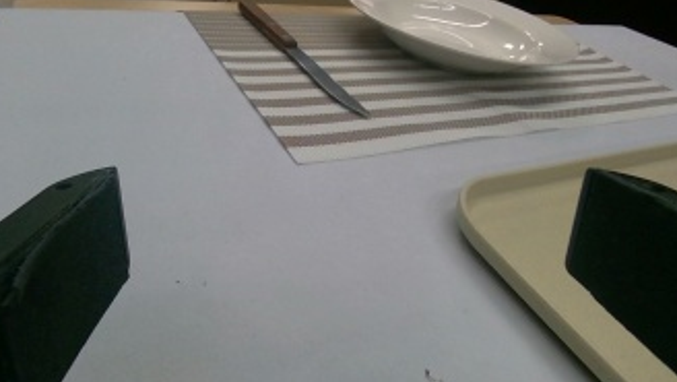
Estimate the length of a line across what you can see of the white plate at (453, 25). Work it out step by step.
Actual size ≈ 19.1 cm
Edge pixels: (351, 3), (573, 58)
Apparent size = √((573 − 351)² + (58 − 3)²) = 229 px
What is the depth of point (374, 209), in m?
0.221
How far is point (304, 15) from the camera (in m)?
0.458
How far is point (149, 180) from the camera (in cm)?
21.1
